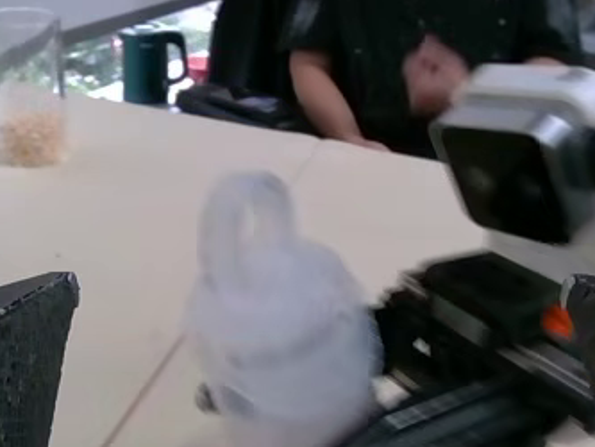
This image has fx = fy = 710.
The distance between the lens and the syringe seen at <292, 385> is 152 mm.
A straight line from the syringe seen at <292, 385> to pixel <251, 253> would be 30 mm long.
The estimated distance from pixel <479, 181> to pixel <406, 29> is 940 mm.
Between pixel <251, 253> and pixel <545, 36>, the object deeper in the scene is pixel <545, 36>.
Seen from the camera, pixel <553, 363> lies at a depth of 181 mm.
